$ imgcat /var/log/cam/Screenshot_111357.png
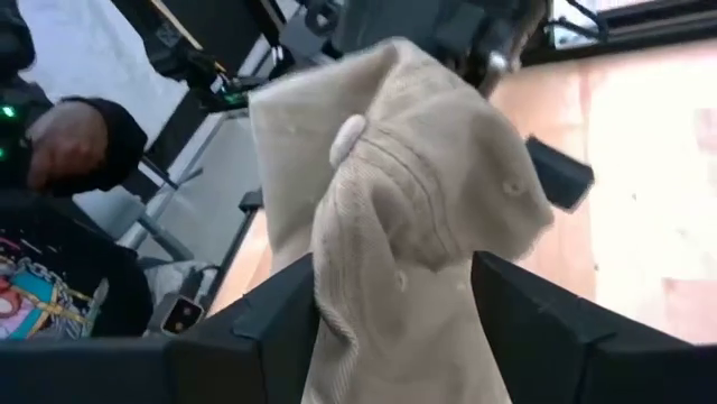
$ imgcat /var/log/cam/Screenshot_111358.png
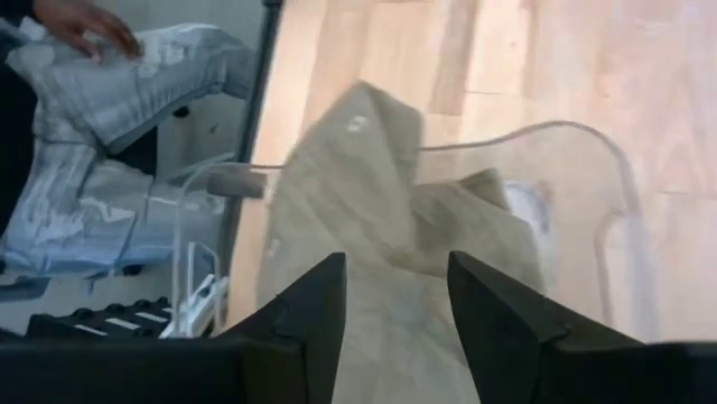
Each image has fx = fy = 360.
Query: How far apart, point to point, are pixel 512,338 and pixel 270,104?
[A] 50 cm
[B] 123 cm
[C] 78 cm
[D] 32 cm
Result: [D]
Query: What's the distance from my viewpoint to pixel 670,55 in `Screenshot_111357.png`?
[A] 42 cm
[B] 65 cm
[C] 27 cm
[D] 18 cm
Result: [A]
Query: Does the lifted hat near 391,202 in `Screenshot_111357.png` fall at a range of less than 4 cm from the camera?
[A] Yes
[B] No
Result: [B]
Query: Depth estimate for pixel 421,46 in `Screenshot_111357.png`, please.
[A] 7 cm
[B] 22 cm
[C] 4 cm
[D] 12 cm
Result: [D]
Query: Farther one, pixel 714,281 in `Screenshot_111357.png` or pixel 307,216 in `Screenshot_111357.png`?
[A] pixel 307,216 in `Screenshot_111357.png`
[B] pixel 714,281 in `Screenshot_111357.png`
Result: [B]
